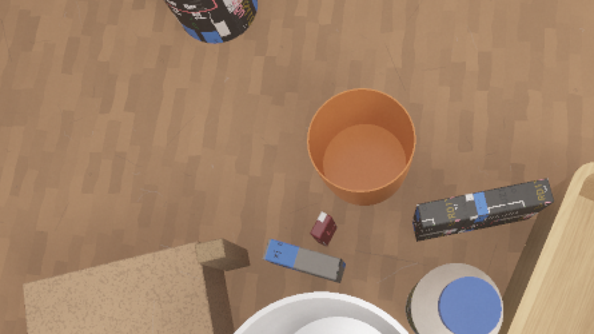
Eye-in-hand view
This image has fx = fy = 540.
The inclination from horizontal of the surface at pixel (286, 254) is 0 degrees.
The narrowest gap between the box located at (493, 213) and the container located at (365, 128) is 2cm.
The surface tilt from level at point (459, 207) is 0 degrees.
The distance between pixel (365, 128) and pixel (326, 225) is 11cm.
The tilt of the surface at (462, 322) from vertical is 90 degrees.
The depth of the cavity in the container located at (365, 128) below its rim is 6cm.
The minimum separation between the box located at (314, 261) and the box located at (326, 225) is 1cm.
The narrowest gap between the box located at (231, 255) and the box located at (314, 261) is 2cm.
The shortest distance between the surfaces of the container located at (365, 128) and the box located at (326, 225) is 2cm.
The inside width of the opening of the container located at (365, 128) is 8cm.
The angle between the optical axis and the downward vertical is 18 degrees.
